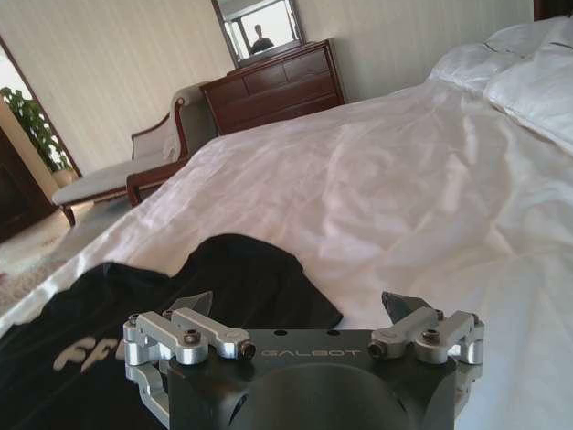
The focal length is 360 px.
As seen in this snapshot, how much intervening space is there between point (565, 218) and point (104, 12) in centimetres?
409.4

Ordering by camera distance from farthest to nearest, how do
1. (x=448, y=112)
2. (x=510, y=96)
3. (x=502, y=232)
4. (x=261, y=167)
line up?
1. (x=261, y=167)
2. (x=448, y=112)
3. (x=510, y=96)
4. (x=502, y=232)

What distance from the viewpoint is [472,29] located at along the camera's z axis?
2.951 metres

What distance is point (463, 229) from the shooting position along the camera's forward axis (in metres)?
0.471

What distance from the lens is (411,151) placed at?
0.752 metres

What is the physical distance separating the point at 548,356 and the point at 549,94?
0.533 metres

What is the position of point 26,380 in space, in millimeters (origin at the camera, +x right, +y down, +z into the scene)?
(-320, 204, 432)

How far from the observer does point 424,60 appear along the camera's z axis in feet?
10.209

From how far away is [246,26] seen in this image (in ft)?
10.500

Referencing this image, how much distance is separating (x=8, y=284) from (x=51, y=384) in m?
3.003

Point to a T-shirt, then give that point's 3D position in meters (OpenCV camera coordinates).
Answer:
[240, 268], at (-0.069, 0.080, 0.534)

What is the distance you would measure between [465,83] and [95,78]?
3784mm

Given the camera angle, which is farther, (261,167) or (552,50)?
(261,167)

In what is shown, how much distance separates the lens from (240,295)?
0.489m

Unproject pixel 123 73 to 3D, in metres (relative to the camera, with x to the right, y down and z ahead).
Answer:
(-1.666, -1.447, 3.621)

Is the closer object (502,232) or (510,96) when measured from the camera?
(502,232)

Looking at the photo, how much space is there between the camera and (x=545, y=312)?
1.060ft

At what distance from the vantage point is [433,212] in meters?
0.531
